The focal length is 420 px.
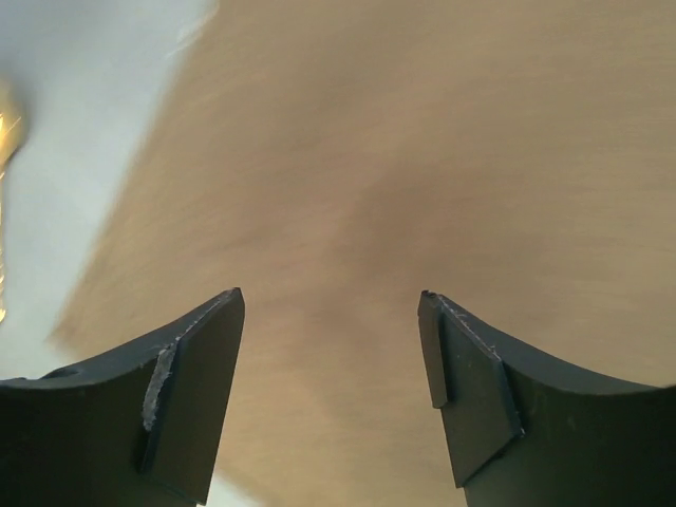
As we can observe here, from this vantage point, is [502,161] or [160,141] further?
[160,141]

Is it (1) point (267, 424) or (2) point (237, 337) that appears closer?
(2) point (237, 337)

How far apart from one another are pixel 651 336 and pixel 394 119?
194 millimetres

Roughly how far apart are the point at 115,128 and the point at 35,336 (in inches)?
6.75

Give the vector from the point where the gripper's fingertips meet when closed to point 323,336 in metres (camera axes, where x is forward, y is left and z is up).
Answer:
(0.119, 0.007, -0.036)

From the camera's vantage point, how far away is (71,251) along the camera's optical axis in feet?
1.015

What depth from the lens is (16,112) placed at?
32.1 centimetres

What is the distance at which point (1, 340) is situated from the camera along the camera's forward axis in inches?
12.68

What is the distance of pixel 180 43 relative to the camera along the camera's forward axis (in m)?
0.293

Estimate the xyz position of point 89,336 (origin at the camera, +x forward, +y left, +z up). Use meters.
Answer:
(0.305, 0.187, -0.062)

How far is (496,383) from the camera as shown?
0.267ft

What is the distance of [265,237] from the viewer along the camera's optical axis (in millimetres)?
278

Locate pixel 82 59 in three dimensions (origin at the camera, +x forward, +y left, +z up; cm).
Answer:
(30.9, 19.4, 14.6)

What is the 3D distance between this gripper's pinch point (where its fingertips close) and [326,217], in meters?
0.127

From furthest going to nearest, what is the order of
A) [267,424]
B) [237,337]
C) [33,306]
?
[33,306]
[267,424]
[237,337]

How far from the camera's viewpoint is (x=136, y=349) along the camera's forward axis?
89 millimetres

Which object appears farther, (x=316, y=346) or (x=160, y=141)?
(x=160, y=141)

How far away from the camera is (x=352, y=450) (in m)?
0.264

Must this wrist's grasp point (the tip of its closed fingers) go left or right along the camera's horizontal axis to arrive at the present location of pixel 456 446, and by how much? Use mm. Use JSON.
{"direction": "right", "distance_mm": 34}

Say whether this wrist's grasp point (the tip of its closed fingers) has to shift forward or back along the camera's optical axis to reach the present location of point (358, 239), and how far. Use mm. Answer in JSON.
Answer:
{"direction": "forward", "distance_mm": 115}

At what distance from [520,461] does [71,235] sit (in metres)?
0.338

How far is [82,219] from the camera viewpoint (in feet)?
1.009

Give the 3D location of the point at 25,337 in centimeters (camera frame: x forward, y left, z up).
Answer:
(31.7, 24.3, -6.6)

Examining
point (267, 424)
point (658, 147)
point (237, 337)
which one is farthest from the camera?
point (267, 424)

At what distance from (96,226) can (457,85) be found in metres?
0.272

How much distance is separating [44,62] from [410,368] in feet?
1.159

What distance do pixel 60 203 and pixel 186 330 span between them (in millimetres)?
279
